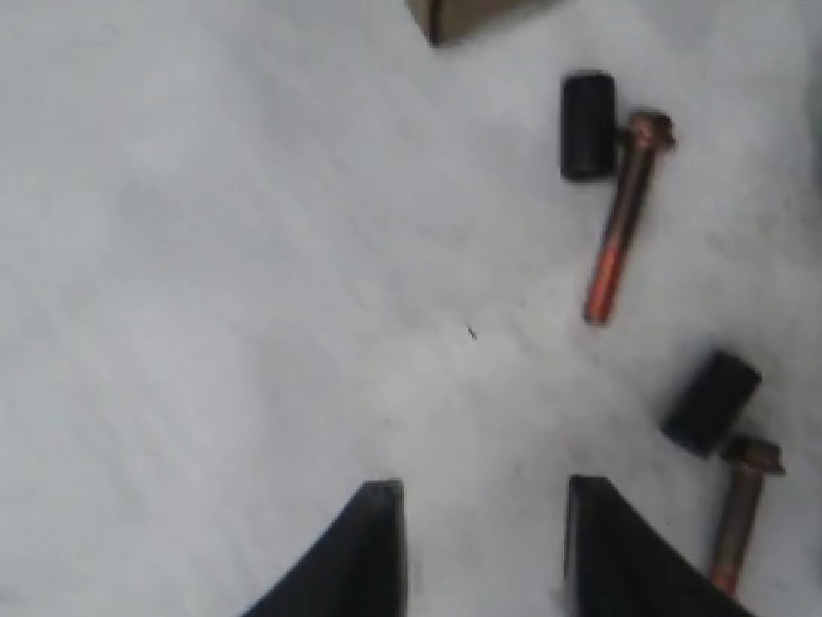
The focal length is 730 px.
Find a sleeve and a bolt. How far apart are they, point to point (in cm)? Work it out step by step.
Sleeve: pixel (590, 127), depth ~ 27.0 cm
Bolt: pixel (623, 225), depth ~ 26.9 cm
Difference across the image ~ 3.8 cm
Depth difference = 27.0 - 26.9 = 0.1 cm
Total distance = sqrt(difference across the image**2 + depth difference**2) = sqrt(3.8**2 + 0.1**2) = 3.8 cm
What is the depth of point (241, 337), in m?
0.268
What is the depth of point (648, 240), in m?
0.277
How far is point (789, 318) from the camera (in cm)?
27.6
